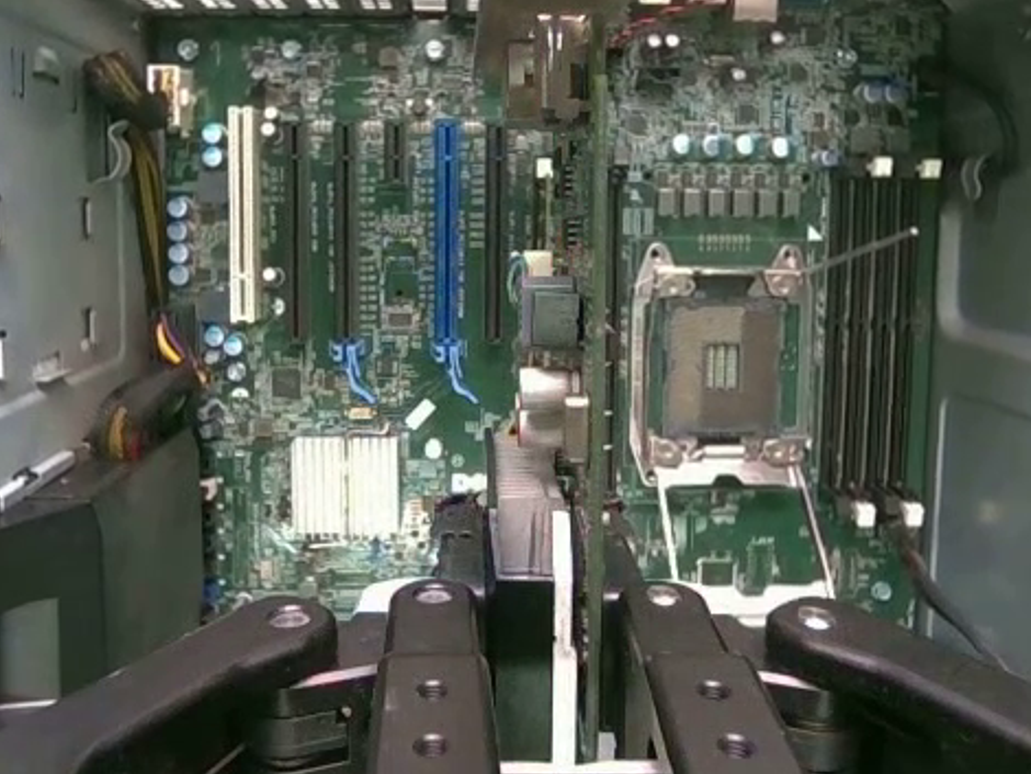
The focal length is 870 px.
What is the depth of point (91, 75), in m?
0.286
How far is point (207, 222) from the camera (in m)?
0.352
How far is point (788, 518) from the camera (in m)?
0.368
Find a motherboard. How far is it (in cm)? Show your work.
Location: (411, 257)
Endpoints: (169, 284), (930, 293)
Apparent size = √((930 - 169)² + (293 - 284)²) = 761 px
Physical size ≈ 31.7 cm
Distance from the camera = focal length · physical size / apparent size = 870 · 31.7 / 761 = 36.2 cm
